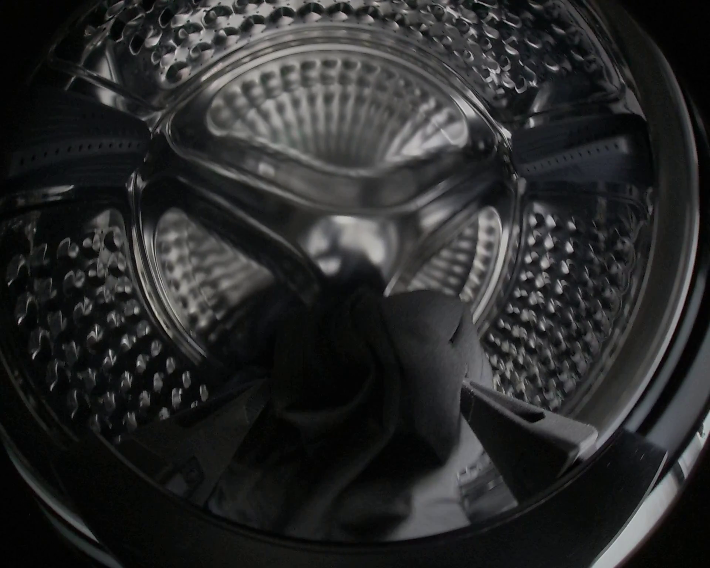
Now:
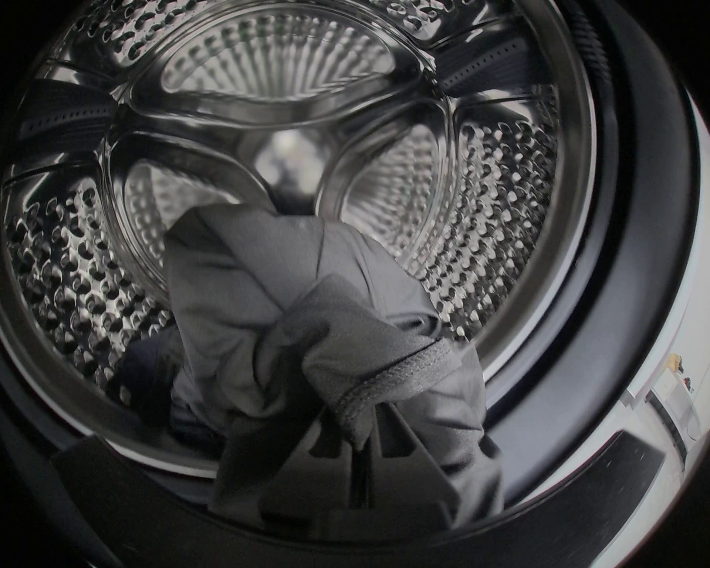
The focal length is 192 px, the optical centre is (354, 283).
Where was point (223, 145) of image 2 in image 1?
[275, 219]
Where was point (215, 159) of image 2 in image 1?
[264, 234]
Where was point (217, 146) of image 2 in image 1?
[267, 218]
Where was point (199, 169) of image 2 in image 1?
[244, 239]
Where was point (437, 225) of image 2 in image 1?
[490, 313]
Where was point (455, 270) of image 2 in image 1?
[507, 368]
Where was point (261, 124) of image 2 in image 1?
[322, 202]
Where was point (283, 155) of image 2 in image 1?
[345, 242]
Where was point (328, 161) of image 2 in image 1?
[395, 252]
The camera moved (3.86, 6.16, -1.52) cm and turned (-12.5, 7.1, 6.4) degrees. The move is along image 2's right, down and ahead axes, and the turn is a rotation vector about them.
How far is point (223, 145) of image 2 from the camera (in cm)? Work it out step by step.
Same point in image 1: (275, 219)
Lens distortion: too large to triangulate
Estimated depth ≈ 14.2 cm
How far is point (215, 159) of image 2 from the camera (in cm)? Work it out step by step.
Same point in image 1: (264, 234)
Lens distortion: too large to triangulate
Estimated depth ≈ 14.8 cm
